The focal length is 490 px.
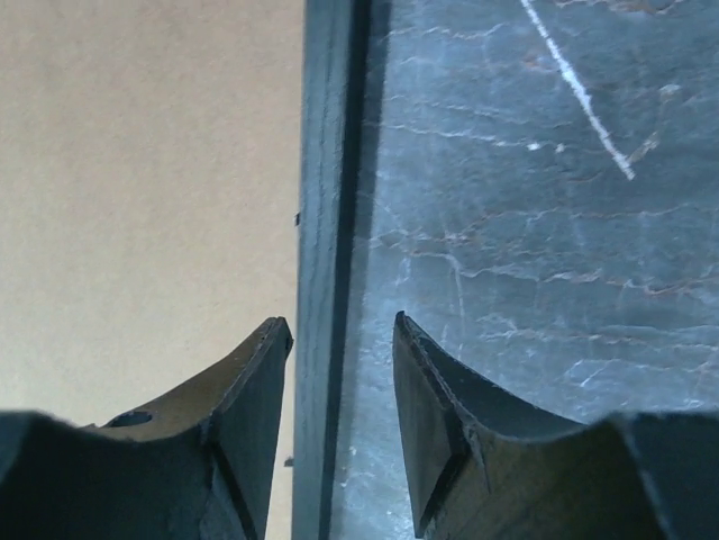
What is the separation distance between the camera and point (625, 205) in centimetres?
14.1

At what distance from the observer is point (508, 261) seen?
0.523ft

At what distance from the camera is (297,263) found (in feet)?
0.616

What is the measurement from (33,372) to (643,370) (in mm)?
320

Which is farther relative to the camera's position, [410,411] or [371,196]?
[371,196]

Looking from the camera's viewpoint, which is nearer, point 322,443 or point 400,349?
point 400,349

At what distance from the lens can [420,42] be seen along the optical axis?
0.141 metres

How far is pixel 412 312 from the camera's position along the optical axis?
17.9 centimetres

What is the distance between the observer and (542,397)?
0.176 m

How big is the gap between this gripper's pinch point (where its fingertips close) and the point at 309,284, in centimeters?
4.3

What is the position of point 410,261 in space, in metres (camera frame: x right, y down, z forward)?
(0.018, -0.003, 0.171)

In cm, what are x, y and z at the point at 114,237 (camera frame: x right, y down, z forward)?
(-11.2, -1.5, 21.7)

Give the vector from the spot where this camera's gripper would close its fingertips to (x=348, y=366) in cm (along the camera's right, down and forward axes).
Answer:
(0.2, 2.2, 5.1)

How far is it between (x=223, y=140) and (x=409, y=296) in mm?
89

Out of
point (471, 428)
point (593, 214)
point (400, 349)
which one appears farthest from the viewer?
point (593, 214)

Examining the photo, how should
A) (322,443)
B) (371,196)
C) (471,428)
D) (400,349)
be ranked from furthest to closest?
(322,443)
(371,196)
(400,349)
(471,428)

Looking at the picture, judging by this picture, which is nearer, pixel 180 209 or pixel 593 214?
pixel 593 214

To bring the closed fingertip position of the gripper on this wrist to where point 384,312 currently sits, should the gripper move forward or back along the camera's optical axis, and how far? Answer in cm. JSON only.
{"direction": "forward", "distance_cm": 3.4}

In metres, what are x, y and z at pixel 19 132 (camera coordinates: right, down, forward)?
(-0.152, -0.061, 0.210)

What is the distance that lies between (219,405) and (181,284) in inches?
5.80

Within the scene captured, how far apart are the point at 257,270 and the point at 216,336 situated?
4.6 centimetres

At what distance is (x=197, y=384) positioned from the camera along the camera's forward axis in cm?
9.0

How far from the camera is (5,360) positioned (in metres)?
0.293

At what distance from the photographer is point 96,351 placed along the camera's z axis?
25.7 cm

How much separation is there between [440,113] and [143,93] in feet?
0.371

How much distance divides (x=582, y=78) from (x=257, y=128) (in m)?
0.103

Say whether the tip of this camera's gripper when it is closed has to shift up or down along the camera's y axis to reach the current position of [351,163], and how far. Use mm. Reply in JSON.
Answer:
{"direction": "up", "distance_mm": 53}
